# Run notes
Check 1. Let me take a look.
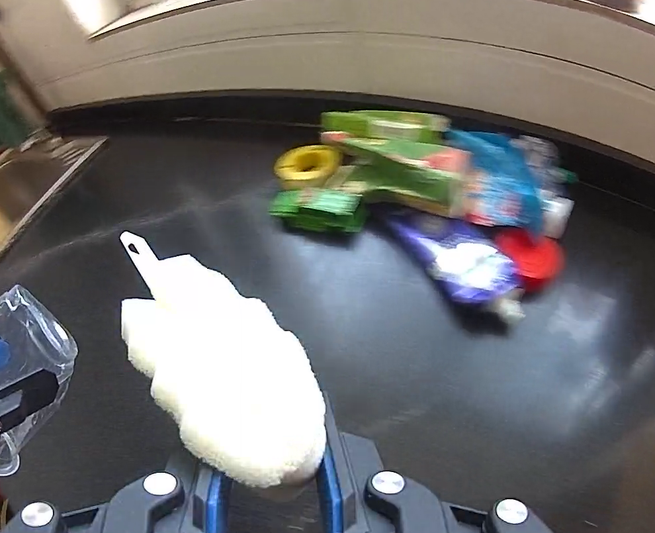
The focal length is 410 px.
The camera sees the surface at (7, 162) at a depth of 72 centimetres.
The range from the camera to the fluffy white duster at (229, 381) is 8 centimetres.
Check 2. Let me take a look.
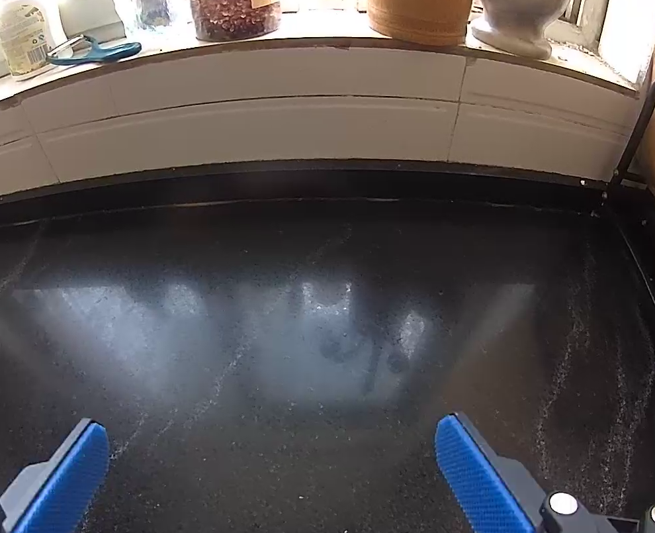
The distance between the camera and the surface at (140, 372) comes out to 30 centimetres.
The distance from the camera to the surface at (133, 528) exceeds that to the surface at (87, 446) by 13 centimetres.
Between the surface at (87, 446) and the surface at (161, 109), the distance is 35 centimetres.
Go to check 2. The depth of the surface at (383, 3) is 29 centimetres.
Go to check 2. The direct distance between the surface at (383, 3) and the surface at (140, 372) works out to 37 centimetres.
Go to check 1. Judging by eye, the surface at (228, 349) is 8 centimetres from the camera.
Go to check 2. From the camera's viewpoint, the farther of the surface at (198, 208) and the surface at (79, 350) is the surface at (198, 208).
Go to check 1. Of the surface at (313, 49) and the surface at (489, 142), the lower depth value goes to the surface at (489, 142).
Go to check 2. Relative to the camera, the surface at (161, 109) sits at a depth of 35 centimetres.
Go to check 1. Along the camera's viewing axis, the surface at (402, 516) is 6 centimetres out.
